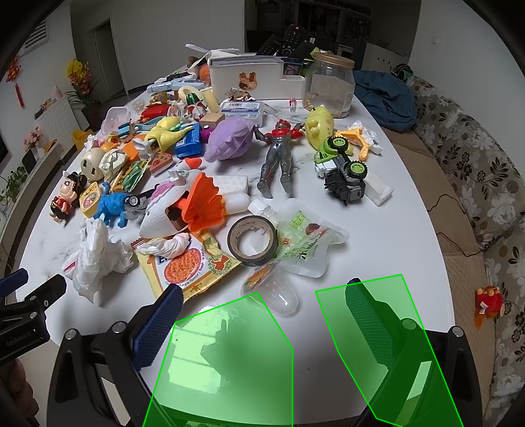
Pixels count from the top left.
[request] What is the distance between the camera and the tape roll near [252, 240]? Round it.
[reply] 22 centimeters
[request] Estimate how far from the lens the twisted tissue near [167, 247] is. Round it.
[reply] 18 centimeters
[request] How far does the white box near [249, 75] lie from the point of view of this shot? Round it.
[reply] 37 centimeters
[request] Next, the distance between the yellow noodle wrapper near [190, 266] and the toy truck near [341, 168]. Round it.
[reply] 21 centimeters
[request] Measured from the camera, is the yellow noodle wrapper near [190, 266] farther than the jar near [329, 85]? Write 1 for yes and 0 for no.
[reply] 0
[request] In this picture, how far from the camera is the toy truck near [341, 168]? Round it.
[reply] 23 centimeters
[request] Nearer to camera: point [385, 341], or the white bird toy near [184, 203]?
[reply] point [385, 341]
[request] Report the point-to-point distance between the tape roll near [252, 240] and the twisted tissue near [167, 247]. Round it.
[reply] 9 centimeters
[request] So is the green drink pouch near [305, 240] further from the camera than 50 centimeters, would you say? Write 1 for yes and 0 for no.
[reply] 0
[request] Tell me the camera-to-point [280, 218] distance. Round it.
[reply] 24 centimeters
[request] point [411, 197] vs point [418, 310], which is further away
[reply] point [411, 197]
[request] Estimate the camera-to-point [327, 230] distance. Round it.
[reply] 20 centimeters
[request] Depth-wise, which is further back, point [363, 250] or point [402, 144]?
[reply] point [402, 144]
